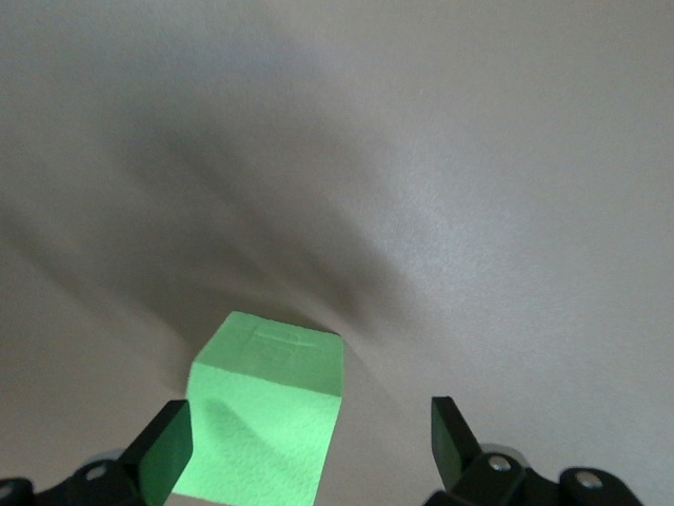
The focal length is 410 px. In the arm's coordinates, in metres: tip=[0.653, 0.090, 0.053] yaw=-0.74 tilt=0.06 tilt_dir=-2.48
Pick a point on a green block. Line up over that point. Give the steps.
Green block: pixel (263, 416)
Spot straight below the gripper: (312, 403)
Error right in the image: about -0.019 m
Error up in the image: about -0.001 m
Image right, in the arm's axes = (cos(yaw), sin(yaw)) = (cos(-0.74), sin(-0.74)) = (0.738, -0.674)
Image up, in the arm's axes = (-sin(yaw), cos(yaw)) = (0.674, 0.738)
Move = error right * image right + error up * image up = -0.019 * (0.738, -0.674) + (-0.001) * (0.674, 0.738) = (-0.015, 0.012) m
New position = tip + move = (0.653, 0.090) + (-0.015, 0.012) = (0.638, 0.102) m
Distance to move = sqrt((-0.015)^2 + 0.012^2) = 0.019 m
Already lined up (within 0.02 m)? 0.019 < 0.02, so yes
